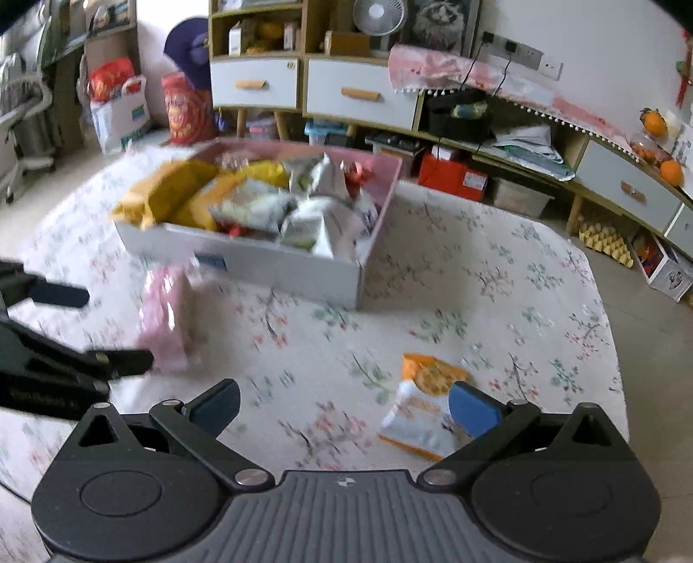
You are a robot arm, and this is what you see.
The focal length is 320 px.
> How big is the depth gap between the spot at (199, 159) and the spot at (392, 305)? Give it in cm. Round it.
9 cm
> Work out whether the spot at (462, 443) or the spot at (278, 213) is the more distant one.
the spot at (278, 213)
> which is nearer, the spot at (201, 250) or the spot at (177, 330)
the spot at (177, 330)
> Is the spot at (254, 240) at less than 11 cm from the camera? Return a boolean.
false
